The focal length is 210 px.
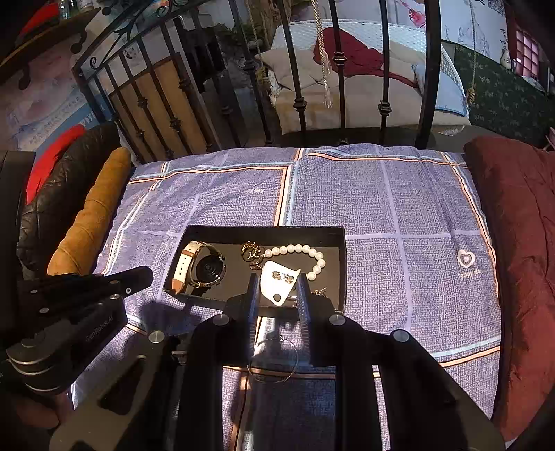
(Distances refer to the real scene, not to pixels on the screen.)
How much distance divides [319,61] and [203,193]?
120.9 centimetres

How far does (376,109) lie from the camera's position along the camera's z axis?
820 millimetres

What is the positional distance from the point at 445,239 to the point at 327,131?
0.911 metres

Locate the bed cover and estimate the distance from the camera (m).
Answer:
(399, 215), 0.260 m

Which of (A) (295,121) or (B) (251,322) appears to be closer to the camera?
(B) (251,322)

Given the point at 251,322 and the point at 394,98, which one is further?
the point at 394,98

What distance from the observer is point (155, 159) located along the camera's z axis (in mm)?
837

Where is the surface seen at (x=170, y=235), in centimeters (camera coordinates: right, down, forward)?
(-16.9, 1.9, 31.1)

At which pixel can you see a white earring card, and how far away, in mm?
[279, 279], 135 mm

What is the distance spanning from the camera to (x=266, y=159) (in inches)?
15.32

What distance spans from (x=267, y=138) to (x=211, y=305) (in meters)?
0.542

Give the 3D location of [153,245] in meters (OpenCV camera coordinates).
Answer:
(-0.199, 0.035, 0.304)

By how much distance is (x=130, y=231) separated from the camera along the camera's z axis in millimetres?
333

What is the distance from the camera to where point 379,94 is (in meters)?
0.827

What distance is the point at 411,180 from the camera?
28.8 centimetres

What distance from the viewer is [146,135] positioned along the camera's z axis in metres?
0.726

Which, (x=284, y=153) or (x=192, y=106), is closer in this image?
(x=284, y=153)

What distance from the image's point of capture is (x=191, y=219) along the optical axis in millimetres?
325

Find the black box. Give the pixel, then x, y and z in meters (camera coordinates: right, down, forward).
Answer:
[264, 231], at (-0.015, 0.009, 0.250)

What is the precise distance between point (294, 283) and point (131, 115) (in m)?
0.932
